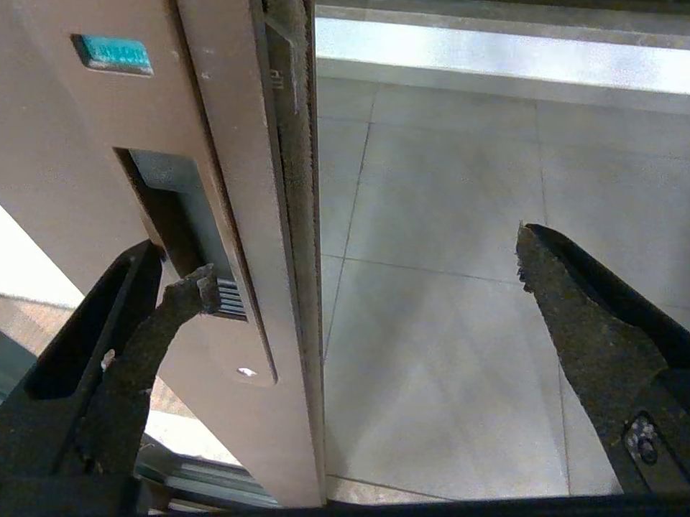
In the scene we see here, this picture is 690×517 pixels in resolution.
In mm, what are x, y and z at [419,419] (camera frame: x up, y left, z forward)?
(-399, -182, 1160)

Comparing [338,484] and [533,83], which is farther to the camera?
[533,83]

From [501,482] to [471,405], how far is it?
180 mm

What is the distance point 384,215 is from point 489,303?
0.404 m

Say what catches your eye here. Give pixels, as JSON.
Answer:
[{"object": "recessed handle", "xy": [190, 215]}]

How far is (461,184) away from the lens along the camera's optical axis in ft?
4.928

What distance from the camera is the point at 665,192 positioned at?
148.2 cm

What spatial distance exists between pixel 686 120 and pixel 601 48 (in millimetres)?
376

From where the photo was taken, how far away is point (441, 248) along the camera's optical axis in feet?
4.571

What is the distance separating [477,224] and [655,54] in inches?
33.05

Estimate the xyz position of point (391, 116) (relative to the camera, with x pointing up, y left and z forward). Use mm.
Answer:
(500, -160, 1643)

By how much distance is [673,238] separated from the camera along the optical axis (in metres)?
1.403

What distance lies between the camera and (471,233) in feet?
4.648

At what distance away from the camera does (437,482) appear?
1.092 metres

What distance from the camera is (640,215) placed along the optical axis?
4.721ft

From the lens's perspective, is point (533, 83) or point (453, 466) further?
point (533, 83)

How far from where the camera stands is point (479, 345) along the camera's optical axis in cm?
125.1
